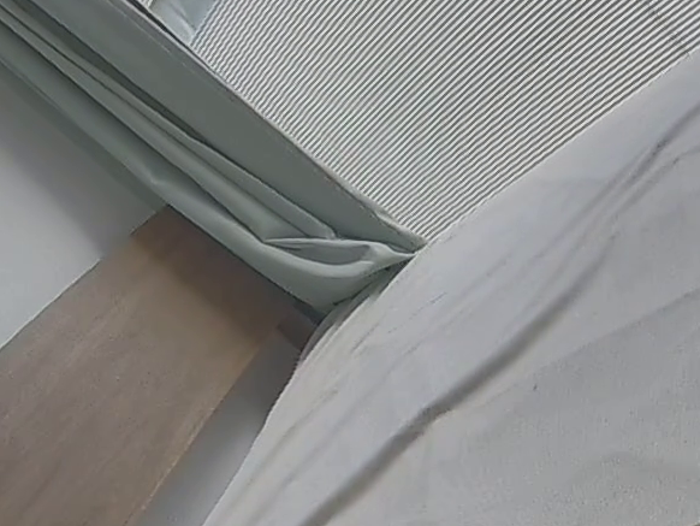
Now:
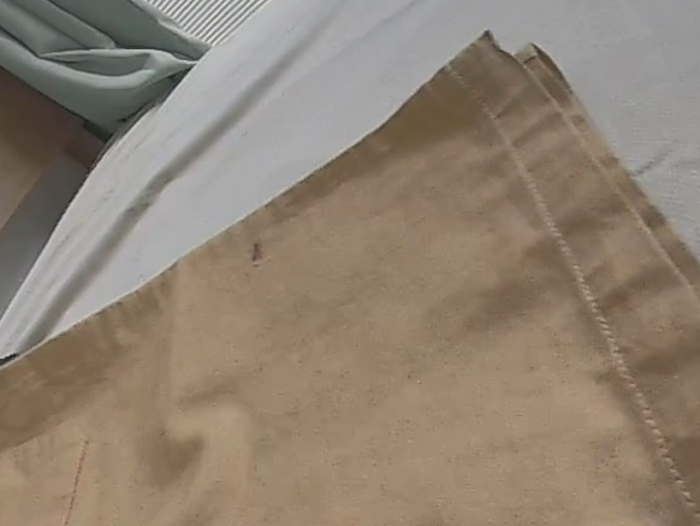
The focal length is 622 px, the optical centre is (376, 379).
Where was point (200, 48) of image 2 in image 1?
[415, 242]
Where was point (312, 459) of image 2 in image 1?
out of view
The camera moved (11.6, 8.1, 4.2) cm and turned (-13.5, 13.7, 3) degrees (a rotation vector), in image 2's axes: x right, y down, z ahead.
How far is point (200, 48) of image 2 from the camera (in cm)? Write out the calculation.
In image 1: (415, 242)
Lens distortion: too large to triangulate
Depth ≈ 115.3 cm
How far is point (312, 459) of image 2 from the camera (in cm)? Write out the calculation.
In image 1: out of view, so can't triangulate
Depth ≈ 17.4 cm
